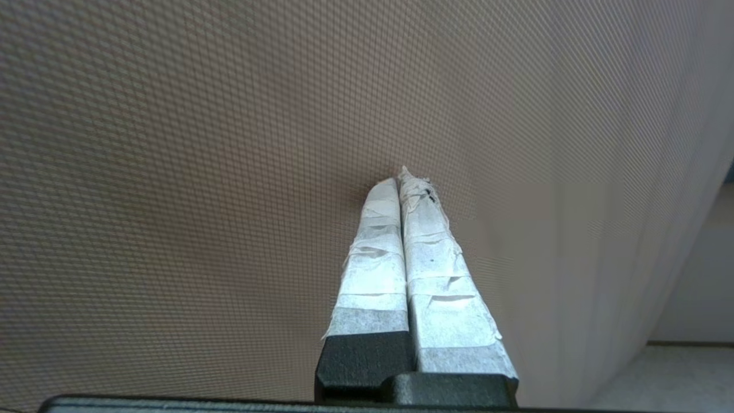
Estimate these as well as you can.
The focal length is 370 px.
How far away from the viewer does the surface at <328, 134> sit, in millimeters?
156mm.

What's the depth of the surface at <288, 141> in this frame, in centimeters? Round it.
15cm.

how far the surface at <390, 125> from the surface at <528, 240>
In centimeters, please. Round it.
16cm.

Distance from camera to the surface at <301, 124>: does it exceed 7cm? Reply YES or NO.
YES.

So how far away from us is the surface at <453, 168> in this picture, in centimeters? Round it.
20cm.

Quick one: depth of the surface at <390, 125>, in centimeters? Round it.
17cm.

